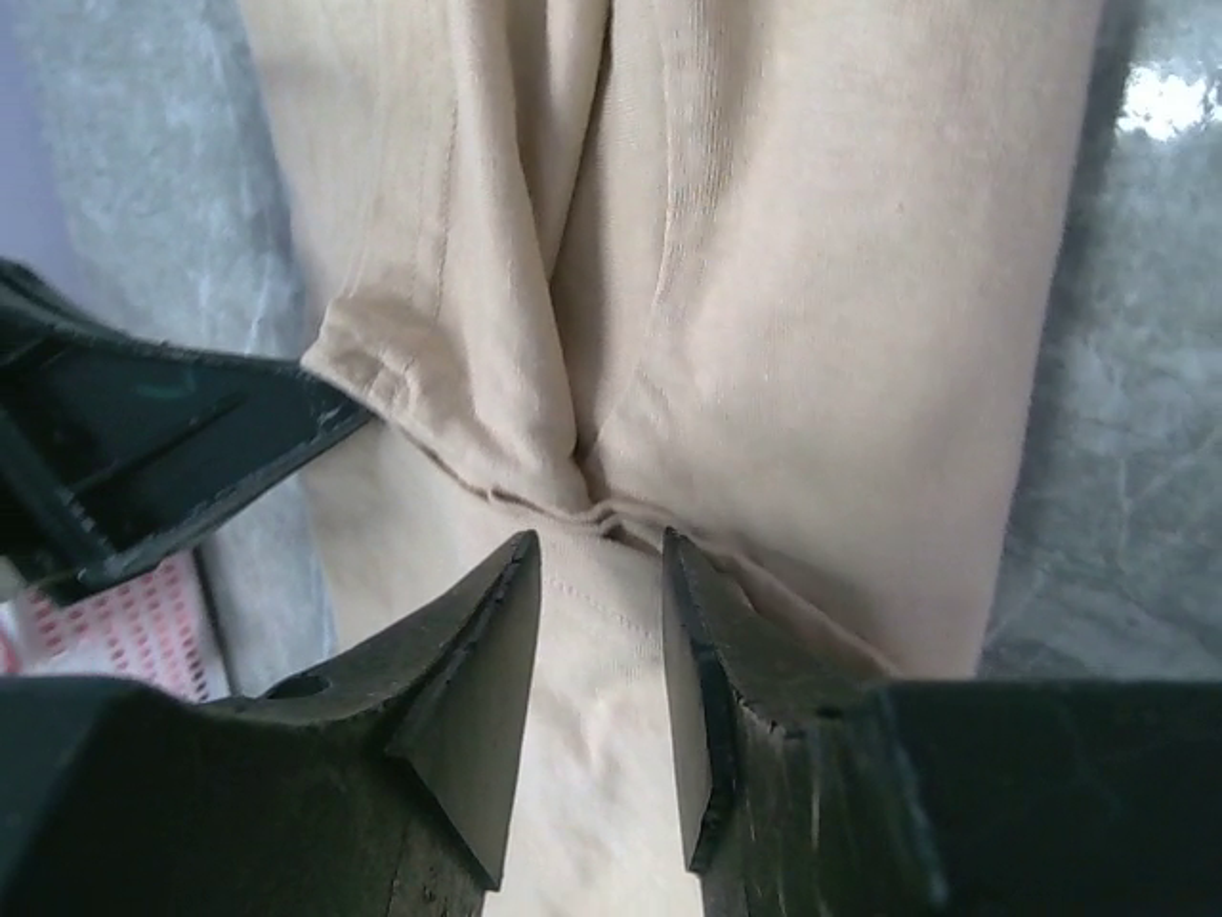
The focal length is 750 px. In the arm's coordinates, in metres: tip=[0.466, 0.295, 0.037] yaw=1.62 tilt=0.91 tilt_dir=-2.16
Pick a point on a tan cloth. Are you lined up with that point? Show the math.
Tan cloth: at (821, 287)
Where the gripper would land if lowered vertically: (626, 535)
Error right in the image ≈ 0.040 m
Error up in the image ≈ 0.054 m
Image right, in the arm's axes = (cos(yaw), sin(yaw)) = (cos(1.62), sin(1.62)) = (-0.049, 0.999)
Image up, in the arm's axes = (-sin(yaw), cos(yaw)) = (-0.999, -0.049)
Move = error right · image right + error up · image up = 0.040 · (-0.049, 0.999) + 0.054 · (-0.999, -0.049) = (-0.056, 0.037) m
Target = tip + move = (0.466, 0.295) + (-0.056, 0.037) = (0.410, 0.332) m
Distance to move = √((-0.056)² + 0.037²) = 0.067 m
Lined up (within 0.02 m)? 0.067 ≥ 0.02, so no
